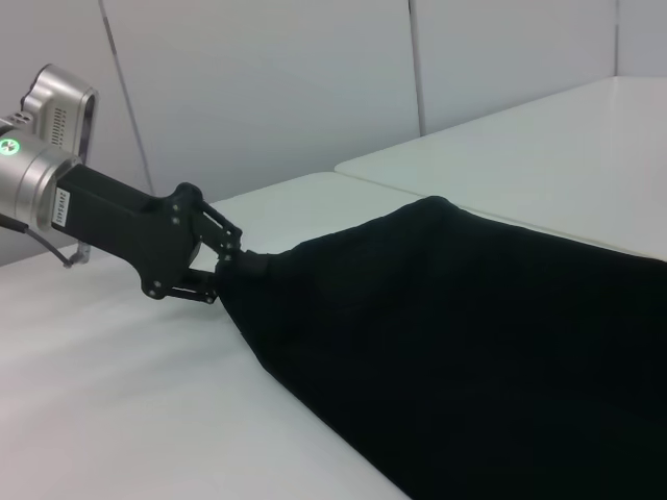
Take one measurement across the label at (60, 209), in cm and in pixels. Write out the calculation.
True size ~ 2.4 cm
Opposite edges: (58, 224), (63, 191)
Size in the image = sqrt((63 - 58)**2 + (224 - 191)**2) = 33 px
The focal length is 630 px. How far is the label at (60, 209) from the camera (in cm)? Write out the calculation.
Depth = focal length * true size / size in the image = 630 * 2.4 / 33 = 45.8 cm
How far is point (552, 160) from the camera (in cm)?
73.2
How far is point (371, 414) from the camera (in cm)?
34.5
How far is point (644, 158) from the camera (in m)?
0.687
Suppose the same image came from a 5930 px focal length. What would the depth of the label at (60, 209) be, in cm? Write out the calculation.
Depth = focal length * true size / size in the image = 5930 * 2.4 / 33 = 431.3 cm
